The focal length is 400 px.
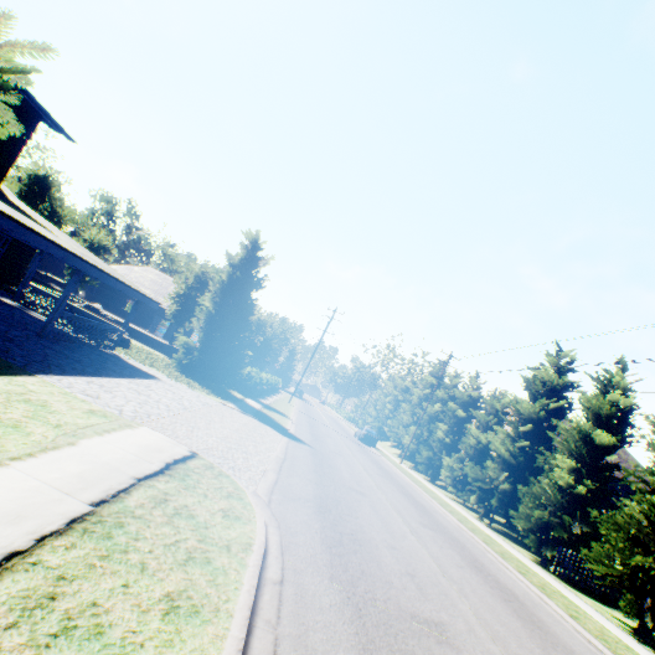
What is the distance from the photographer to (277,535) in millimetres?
6590

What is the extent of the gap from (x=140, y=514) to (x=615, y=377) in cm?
2225

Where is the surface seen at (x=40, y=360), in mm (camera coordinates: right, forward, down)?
(-7535, 10320, 902)

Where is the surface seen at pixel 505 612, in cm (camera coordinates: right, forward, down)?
(397, 854, 639)

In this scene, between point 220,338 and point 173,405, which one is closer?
point 173,405

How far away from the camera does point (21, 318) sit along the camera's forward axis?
15.1 m

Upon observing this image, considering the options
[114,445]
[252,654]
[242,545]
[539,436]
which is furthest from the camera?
[539,436]

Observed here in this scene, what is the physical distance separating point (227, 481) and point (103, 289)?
164 ft

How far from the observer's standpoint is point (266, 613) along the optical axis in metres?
4.32

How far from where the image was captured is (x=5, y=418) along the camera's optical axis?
19.7 ft

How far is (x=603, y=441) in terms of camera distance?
1827cm

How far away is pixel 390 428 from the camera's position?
51127 mm

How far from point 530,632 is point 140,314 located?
5045 cm

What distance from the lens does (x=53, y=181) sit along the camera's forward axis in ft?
106

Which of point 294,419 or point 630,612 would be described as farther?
point 294,419

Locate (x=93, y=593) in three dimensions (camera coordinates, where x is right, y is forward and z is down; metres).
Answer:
(-1.99, 3.23, 2.27)

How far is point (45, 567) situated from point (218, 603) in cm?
164

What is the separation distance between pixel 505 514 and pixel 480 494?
287cm

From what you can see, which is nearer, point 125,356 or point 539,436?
point 125,356

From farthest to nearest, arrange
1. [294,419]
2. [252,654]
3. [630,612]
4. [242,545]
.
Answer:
[294,419] → [630,612] → [242,545] → [252,654]

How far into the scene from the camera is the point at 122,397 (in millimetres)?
10672

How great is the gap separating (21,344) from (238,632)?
1099cm

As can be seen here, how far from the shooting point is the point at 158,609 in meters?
3.41
